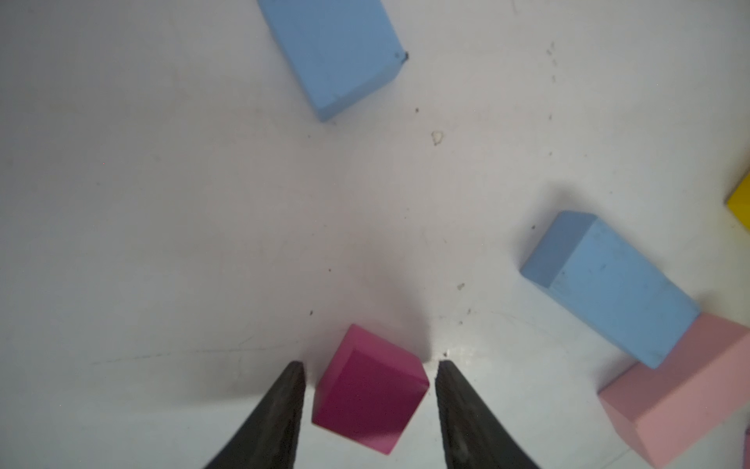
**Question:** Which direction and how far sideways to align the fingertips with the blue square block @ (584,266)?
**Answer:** 0.070m right

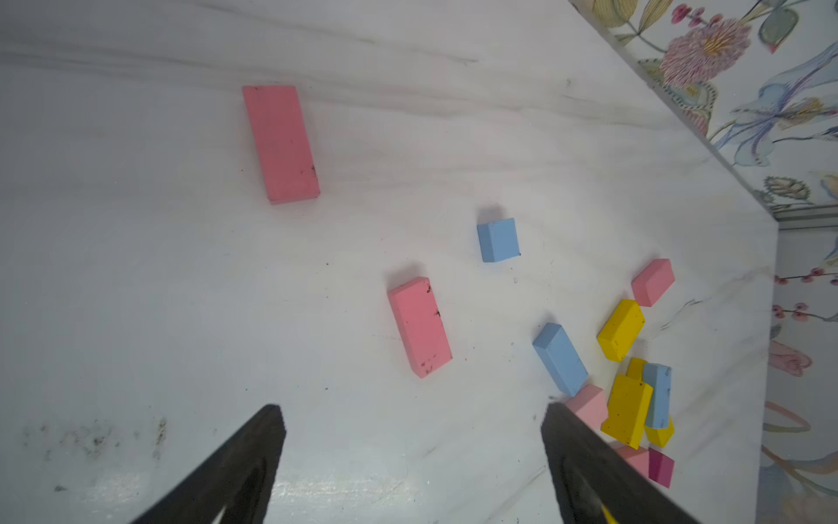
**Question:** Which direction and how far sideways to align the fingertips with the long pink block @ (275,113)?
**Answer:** 0.079m left

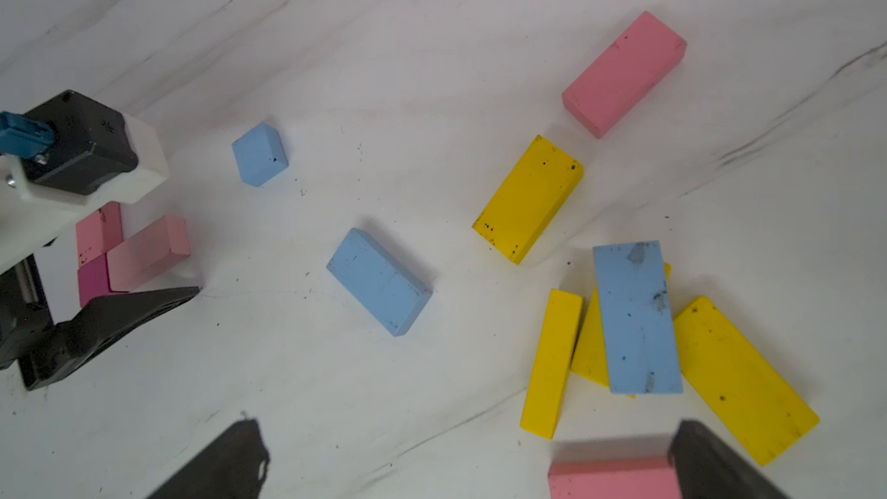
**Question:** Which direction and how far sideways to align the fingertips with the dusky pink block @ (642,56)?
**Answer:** 0.093m right

